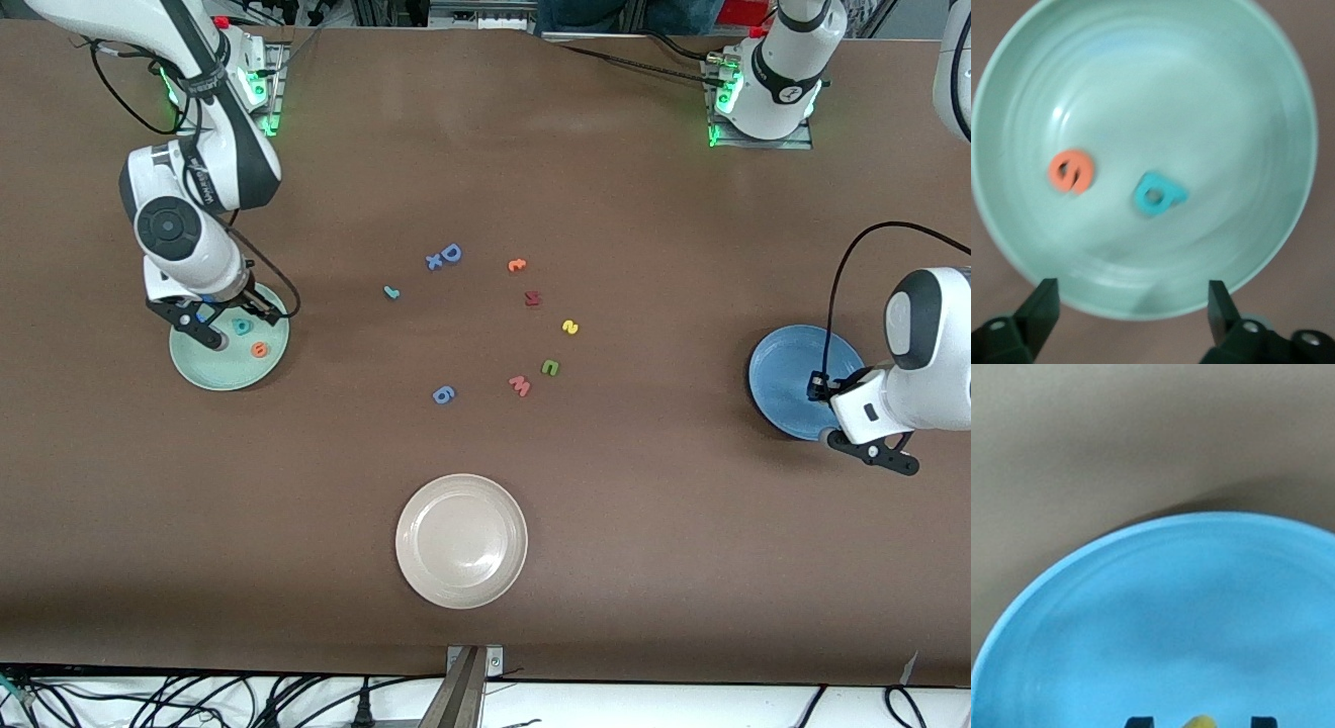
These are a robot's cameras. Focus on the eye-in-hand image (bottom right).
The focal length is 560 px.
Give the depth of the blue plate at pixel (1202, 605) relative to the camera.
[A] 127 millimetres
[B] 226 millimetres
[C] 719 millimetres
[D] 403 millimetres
[B]
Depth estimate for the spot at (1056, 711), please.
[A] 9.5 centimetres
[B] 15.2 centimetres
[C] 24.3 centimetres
[C]
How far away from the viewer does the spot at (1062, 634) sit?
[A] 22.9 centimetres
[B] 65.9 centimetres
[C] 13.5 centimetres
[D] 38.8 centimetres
[A]
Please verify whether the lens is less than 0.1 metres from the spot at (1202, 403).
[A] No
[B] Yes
[A]
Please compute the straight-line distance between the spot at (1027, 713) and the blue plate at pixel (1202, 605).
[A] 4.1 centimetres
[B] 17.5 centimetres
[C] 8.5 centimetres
[C]
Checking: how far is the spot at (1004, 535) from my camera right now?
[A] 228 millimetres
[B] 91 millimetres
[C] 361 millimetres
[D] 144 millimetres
[A]
